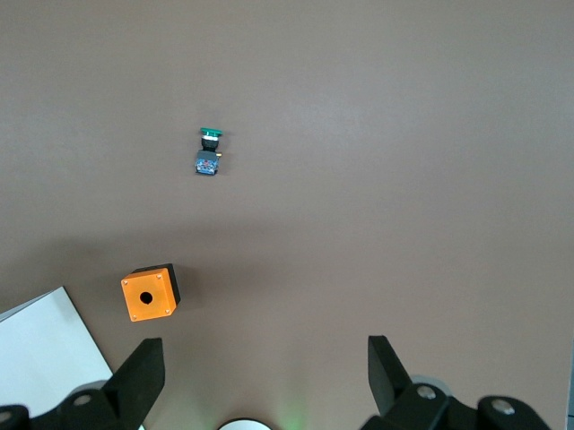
How far is the small green-capped push button from me, looking through this camera? In inches, please.

23.9 inches.

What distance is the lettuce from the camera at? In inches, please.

Lettuce not found.

What is the depth value of point (508, 299)? In inches, please.

26.9 inches.

